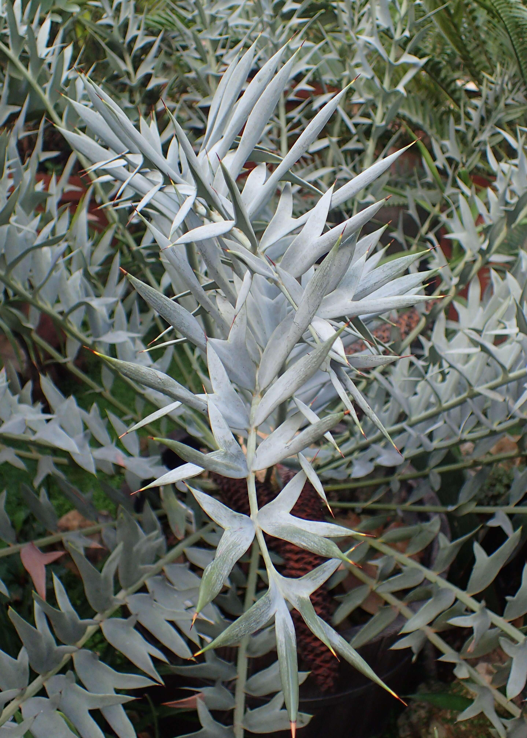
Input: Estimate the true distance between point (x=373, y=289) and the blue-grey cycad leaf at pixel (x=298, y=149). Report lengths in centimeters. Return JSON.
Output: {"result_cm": 9.0}
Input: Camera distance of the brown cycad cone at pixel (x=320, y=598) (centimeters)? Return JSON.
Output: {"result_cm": 64.0}
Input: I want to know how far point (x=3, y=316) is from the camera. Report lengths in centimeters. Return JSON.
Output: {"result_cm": 64.8}
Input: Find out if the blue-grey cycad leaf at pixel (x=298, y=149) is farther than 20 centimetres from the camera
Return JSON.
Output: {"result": true}
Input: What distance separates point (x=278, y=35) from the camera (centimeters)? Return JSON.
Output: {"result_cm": 87.2}
